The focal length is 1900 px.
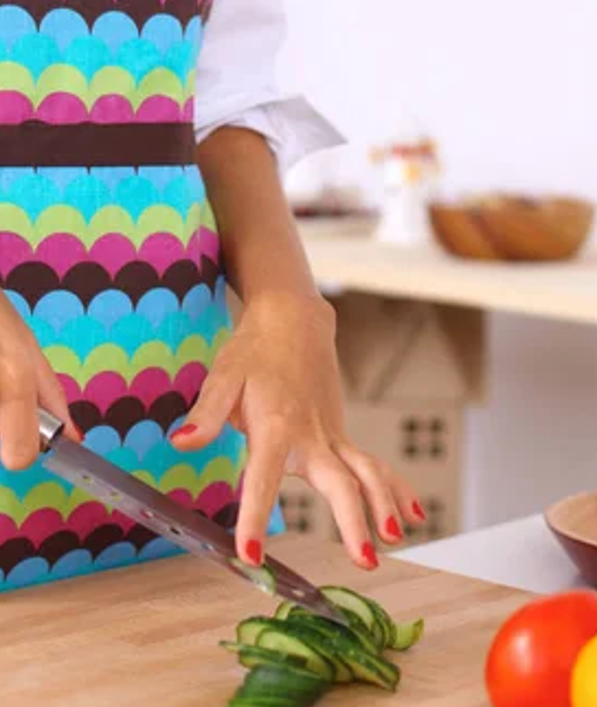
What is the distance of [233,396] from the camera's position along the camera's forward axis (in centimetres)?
117

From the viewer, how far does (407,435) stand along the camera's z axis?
310cm

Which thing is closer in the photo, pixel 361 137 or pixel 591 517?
pixel 591 517

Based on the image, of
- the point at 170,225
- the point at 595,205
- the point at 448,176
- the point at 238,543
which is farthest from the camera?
the point at 448,176

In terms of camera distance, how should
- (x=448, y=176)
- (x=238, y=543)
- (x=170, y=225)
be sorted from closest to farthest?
(x=238, y=543), (x=170, y=225), (x=448, y=176)

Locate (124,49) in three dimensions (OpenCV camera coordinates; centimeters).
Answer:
(-12, -20, 125)

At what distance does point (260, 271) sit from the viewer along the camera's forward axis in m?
1.30

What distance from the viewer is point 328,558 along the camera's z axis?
4.25 ft

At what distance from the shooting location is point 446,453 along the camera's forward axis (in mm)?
3099

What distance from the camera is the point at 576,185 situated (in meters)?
3.18

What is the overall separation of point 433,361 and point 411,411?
9cm

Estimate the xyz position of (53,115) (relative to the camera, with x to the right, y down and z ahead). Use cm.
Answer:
(-16, -15, 123)

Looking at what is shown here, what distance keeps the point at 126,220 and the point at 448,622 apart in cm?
34

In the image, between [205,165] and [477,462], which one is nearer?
[205,165]

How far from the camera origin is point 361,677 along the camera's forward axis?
1020 millimetres

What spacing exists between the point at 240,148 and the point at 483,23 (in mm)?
1954

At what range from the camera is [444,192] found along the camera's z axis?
3.29 metres

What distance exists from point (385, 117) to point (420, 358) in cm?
60

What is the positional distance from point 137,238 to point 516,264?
162cm

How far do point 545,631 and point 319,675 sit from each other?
123mm

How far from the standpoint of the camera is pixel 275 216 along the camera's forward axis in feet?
4.45

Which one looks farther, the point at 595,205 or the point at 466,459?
the point at 466,459

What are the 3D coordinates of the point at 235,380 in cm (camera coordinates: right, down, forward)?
(-4, 2, 118)
